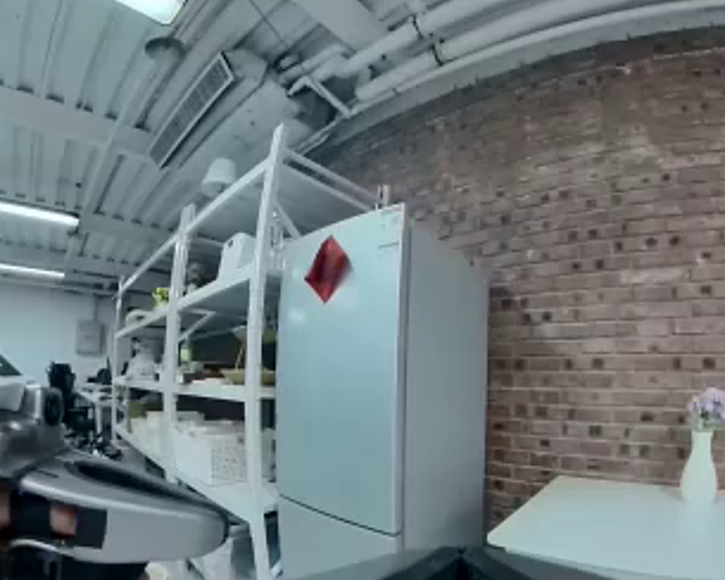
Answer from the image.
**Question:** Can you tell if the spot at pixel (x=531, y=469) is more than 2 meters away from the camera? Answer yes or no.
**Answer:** No.

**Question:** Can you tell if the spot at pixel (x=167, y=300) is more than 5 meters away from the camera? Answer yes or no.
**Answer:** No.

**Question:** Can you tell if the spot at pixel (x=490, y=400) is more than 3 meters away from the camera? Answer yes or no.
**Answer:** No.

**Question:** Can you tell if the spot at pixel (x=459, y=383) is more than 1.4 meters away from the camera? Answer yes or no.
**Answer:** No.

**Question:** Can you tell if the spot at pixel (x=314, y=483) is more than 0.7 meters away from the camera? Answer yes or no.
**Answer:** Yes.

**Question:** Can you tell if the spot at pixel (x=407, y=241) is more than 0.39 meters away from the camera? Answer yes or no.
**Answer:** Yes.

